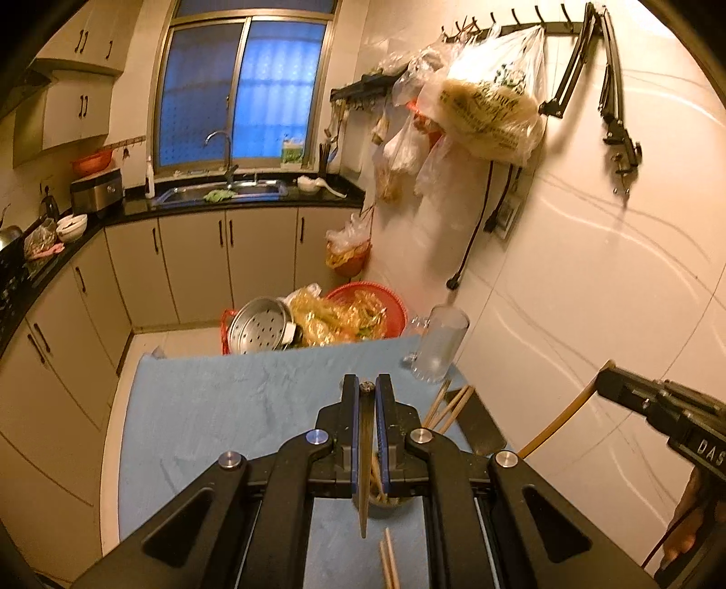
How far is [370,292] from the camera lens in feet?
3.38

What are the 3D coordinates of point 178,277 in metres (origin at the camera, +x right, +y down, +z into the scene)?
(-1.001, -0.179, 1.271)

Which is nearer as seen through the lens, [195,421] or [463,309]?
[195,421]

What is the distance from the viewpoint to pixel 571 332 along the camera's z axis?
1.420 ft

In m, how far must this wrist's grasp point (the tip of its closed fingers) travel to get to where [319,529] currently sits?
0.32

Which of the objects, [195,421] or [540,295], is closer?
[195,421]

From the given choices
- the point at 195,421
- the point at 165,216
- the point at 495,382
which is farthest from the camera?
the point at 165,216

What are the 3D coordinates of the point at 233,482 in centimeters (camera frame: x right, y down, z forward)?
(-3.6, 4.7, 6.0)

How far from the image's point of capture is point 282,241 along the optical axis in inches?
54.19

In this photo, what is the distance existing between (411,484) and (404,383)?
0.50 m

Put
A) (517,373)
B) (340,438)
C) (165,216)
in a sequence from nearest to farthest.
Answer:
(340,438) < (517,373) < (165,216)

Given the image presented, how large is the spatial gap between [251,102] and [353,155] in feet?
2.83

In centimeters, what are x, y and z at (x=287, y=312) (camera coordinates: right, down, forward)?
(-23.1, 0.5, 83.8)

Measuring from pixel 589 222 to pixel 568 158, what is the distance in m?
0.14

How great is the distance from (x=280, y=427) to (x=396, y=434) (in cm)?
40.4

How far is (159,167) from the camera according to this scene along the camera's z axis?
1351 mm

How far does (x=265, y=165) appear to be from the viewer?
1.63 meters

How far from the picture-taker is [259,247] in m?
1.35

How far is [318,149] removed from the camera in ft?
5.15

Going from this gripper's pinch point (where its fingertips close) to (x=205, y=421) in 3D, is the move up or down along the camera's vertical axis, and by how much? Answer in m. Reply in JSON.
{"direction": "down", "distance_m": 0.155}

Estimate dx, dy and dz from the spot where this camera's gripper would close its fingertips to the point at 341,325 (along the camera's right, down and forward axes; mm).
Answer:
(-73, 15, 835)

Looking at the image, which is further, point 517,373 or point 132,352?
point 132,352

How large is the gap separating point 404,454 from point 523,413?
2.072 feet

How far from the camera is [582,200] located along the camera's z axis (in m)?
0.37

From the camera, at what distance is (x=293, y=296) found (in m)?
0.91

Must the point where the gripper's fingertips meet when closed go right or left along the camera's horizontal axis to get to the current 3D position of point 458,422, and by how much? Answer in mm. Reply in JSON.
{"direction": "right", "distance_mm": 185}

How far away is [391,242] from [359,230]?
6.48 inches
